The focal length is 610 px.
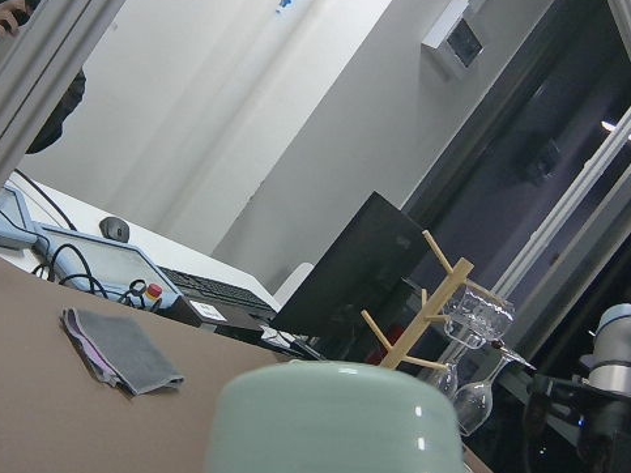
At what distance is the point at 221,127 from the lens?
283.0 centimetres

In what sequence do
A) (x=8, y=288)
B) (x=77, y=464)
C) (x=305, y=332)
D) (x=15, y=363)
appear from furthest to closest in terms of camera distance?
(x=305, y=332)
(x=8, y=288)
(x=15, y=363)
(x=77, y=464)

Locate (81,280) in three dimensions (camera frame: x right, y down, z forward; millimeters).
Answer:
(-369, 69, 942)

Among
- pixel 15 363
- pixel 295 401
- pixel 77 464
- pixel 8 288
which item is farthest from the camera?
pixel 8 288

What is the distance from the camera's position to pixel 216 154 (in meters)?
2.813

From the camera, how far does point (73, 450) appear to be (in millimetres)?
518

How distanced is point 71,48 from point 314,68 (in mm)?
2117

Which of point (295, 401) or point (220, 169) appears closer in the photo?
point (295, 401)

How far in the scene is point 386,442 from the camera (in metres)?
0.112

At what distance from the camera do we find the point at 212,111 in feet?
9.198

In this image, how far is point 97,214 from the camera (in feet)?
4.906

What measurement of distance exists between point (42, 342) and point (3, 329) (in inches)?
1.72

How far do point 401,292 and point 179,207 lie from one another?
68.61 inches

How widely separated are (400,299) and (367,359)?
0.480ft

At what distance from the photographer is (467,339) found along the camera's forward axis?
1.081 m

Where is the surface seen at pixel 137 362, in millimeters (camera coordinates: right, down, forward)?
(-209, 149, 711)

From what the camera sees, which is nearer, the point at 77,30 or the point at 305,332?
the point at 77,30

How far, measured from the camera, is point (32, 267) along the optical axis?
993 millimetres

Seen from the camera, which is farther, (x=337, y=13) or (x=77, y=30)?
(x=337, y=13)

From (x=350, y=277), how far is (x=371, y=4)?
1.711 m

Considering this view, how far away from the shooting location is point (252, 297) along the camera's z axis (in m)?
1.674

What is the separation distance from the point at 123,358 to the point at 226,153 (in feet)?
7.083

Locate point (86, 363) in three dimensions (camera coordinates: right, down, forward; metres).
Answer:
(-0.247, 0.138, 0.649)
